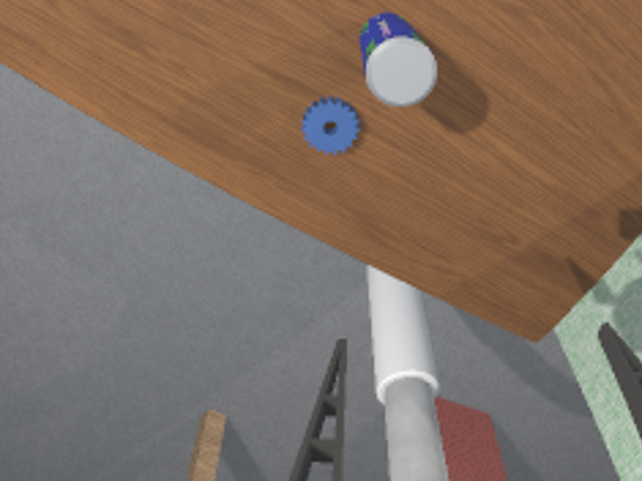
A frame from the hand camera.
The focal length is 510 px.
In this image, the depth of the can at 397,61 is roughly three hundred forty-four millimetres.
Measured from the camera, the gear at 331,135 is five hundred millimetres away.
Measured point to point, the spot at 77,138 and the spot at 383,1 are one thousand twenty-four millimetres apart.
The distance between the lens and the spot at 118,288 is one thousand four hundred sixty-four millimetres.
